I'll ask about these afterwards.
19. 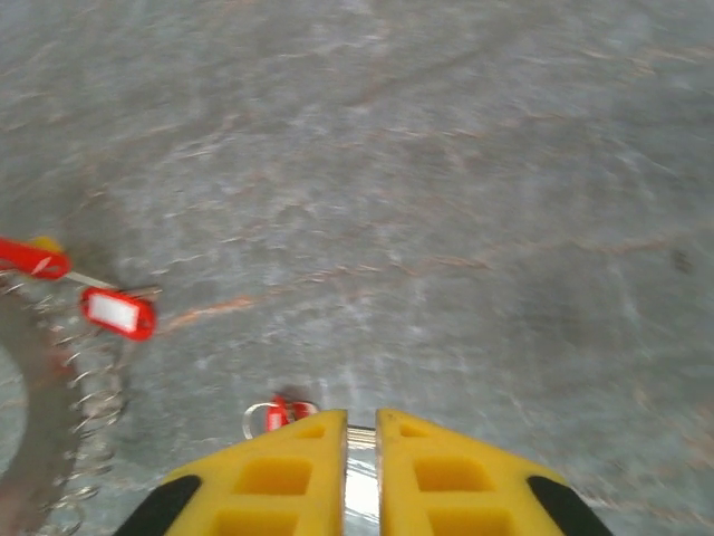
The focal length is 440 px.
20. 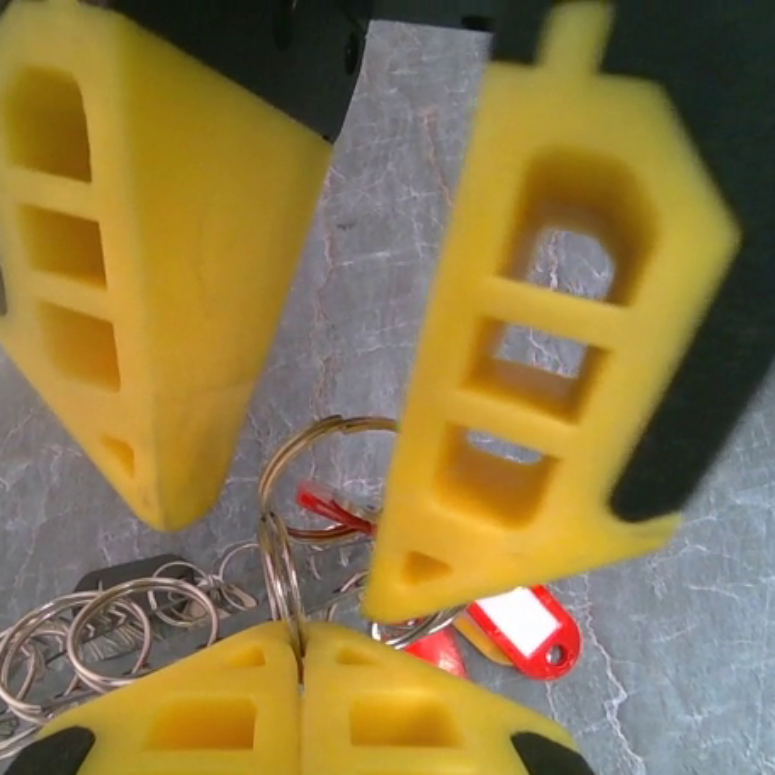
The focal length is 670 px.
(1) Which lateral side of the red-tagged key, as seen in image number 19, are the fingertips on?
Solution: right
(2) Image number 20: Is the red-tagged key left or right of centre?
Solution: right
